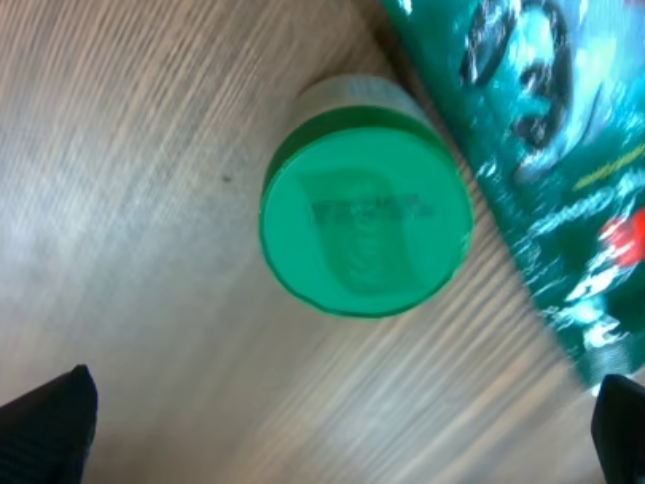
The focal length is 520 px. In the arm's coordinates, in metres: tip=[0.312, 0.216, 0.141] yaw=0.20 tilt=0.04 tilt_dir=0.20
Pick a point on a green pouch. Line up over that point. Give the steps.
Green pouch: pixel (590, 37)
Where the gripper would land: (339, 239)
Error right in the picture ≈ 0.102 m
Error up in the picture ≈ 0.048 m
Picture right, in the arm's axes = (cos(yaw), sin(yaw)) = (cos(0.20), sin(0.20)) = (0.980, 0.199)
Picture up, in the arm's axes = (-sin(yaw), cos(yaw)) = (-0.199, 0.980)
Move = error right × picture right + error up × picture up = 0.102 × (0.980, 0.199) + 0.048 × (-0.199, 0.980) = (0.090, 0.067) m
Target = tip + move = (0.312, 0.216) + (0.090, 0.067) = (0.402, 0.283) m
Length of the move = √(0.090² + 0.067²) = 0.112 m
Already lined up (within 0.02 m)? 0.112 ≥ 0.02, so no
